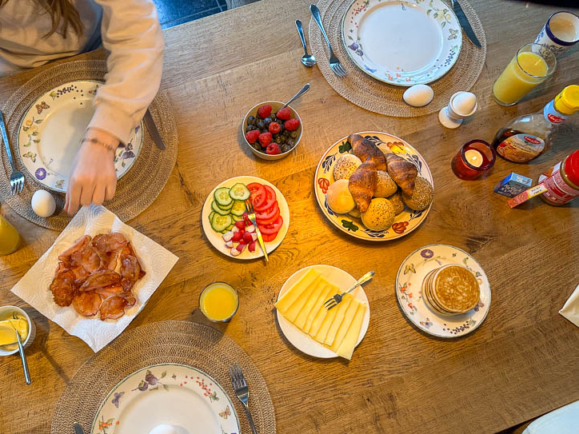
> Quick one: is the paper napkin at (69, 316) under 0.1 m wide? Return a boolean.
false
> Quick one: is the white floral dinner plate at (65, 133) under 0.54 m wide? Return a boolean.
true
> From this vantage point, how far off is the silver fork at (244, 399)?
about 0.873 m
